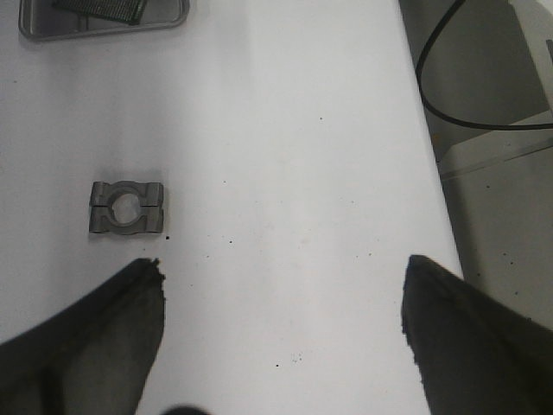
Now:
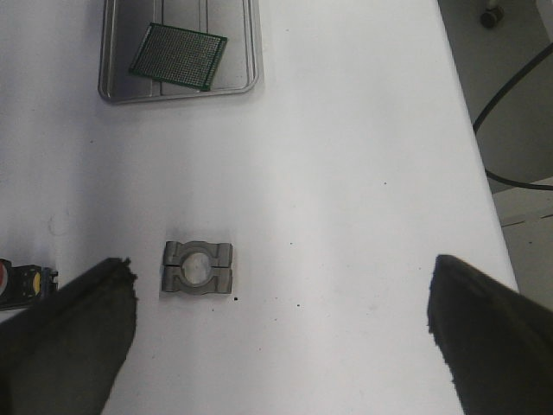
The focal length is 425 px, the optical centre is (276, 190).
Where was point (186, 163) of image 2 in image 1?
[115, 102]
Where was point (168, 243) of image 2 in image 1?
[95, 183]
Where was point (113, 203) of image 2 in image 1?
[39, 145]
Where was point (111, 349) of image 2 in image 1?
on the gripper
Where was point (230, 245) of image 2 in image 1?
[160, 184]
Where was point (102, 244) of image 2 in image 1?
[28, 186]
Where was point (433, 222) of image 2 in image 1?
[367, 156]
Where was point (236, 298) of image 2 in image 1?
[168, 237]
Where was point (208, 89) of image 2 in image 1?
[137, 23]
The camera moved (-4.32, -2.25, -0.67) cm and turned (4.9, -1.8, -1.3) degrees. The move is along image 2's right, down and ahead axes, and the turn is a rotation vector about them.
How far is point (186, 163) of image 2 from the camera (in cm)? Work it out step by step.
In image 1: (115, 102)
Lens distortion: small
Corrected for the turn = (115, 102) rotated by (-4.9, 1.8, 1.3) degrees = (134, 137)
Shift in x = 134 - 186 = -52 px
Pixels from centre = 134 - 276 = -142 px
Depth = (focal length * move right - pixels from centre * move ahead) / shift = (425 * (-4.32) - (-142) * (-0.67)) / (-52) = (-1836 - 95.14) / (-52) = -1931.14 / (-52) = 37.1 cm
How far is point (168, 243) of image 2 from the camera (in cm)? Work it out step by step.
In image 1: (95, 183)
Lens distortion: small
Corrected for the turn = (95, 183) rotated by (-4.9, 1.8, 1.3) degrees = (110, 215)
Shift in x = 110 - 168 = -58 px
Pixels from centre = 110 - 276 = -166 px
Depth = (focal length * move right - pixels from centre * move ahead) / shift = (425 * (-4.32) - (-166) * (-0.67)) / (-58) = (-1836 - 111.22) / (-58) = -1947.22 / (-58) = 33.6 cm
